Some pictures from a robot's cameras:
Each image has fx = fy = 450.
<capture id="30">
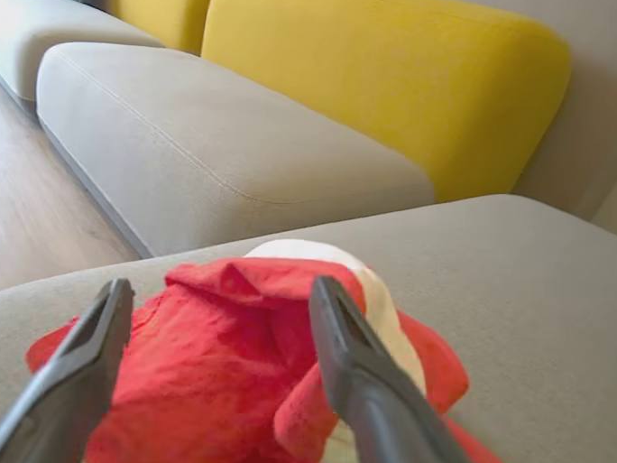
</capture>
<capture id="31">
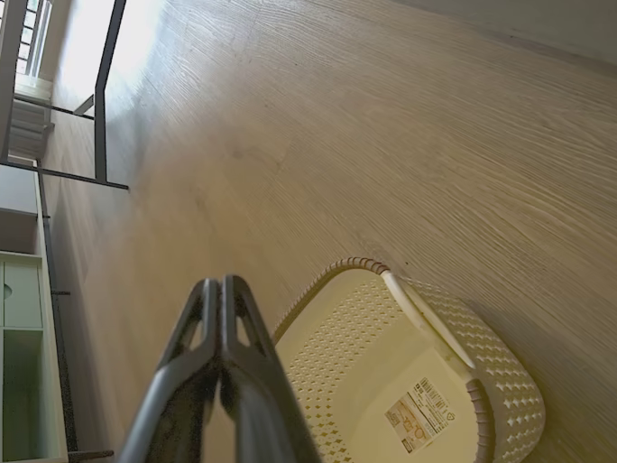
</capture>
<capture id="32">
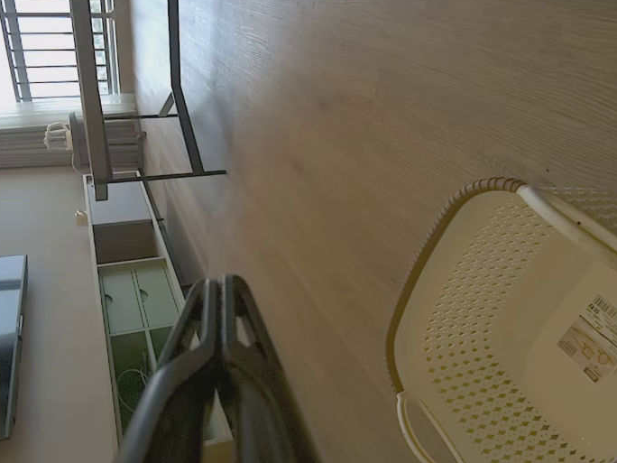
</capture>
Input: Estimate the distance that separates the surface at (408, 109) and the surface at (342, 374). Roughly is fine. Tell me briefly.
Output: About 573 mm apart.
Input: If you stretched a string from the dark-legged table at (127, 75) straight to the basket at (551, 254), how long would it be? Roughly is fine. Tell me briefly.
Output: They're about 3470 mm apart.
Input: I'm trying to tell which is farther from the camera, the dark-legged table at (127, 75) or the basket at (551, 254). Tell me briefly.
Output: the dark-legged table
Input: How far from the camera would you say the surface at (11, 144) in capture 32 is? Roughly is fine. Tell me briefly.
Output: Close to 3052 mm.
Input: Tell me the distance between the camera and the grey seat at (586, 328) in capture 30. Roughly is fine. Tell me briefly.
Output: Maybe 575 mm.
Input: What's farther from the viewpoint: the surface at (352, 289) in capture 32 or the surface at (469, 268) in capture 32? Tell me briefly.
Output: Farther: the surface at (352, 289) in capture 32
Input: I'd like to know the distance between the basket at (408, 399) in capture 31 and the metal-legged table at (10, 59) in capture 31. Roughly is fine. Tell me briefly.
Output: ~1279 mm
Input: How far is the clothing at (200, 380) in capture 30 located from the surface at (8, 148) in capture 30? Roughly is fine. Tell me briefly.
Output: Around 1377 mm.
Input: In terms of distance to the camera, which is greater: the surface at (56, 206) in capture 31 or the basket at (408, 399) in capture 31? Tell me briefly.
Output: Probably the surface at (56, 206) in capture 31.
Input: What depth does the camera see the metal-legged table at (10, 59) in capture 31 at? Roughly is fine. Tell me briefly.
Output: About 1096 mm from the camera.
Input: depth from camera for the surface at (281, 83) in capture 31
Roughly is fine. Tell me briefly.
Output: 868 mm, roughly.
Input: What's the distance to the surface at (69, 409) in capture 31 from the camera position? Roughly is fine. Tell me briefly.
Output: 1645 mm from the camera.
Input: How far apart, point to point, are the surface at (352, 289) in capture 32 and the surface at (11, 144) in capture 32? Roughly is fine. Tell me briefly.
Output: That's roughly 3267 mm.
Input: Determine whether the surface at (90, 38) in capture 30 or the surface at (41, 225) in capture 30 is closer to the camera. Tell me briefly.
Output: The surface at (41, 225) in capture 30 is nearer the lens.
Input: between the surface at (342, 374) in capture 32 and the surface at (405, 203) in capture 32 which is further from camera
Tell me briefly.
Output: Probably the surface at (342, 374) in capture 32.
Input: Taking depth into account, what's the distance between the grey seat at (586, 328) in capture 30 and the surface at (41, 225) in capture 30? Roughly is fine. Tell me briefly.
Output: Somewhere around 1019 mm.
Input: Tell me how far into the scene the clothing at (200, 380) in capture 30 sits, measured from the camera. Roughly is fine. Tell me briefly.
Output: I'd estimate 206 mm.
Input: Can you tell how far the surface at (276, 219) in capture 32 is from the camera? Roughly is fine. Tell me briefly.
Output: It's 1241 mm away.
